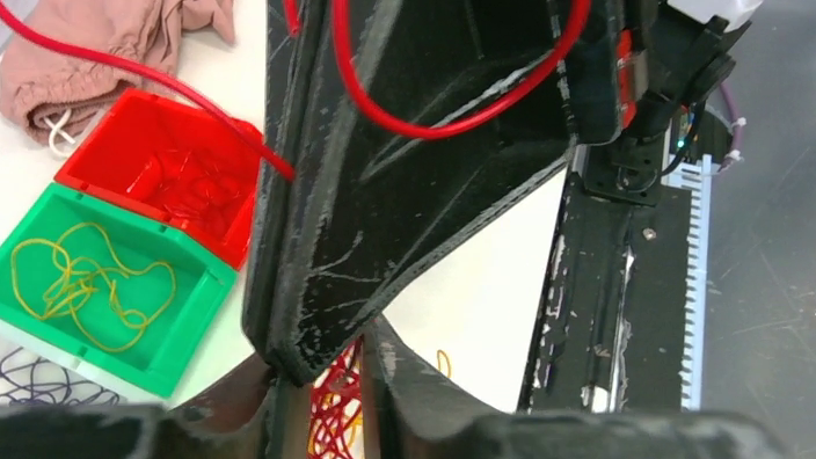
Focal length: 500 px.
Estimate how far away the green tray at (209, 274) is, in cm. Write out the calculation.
Real size ≈ 18.2 cm
Opposite edges: (10, 235), (204, 332)
Apparent size = sqrt((204 - 10)^2 + (332 - 235)^2) = 217 px
Distance = focal length * real size / apparent size = 500 * 18.2 / 217 = 41.9 cm
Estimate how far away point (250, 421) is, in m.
0.068
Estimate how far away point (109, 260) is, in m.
0.478
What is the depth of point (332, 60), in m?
0.083
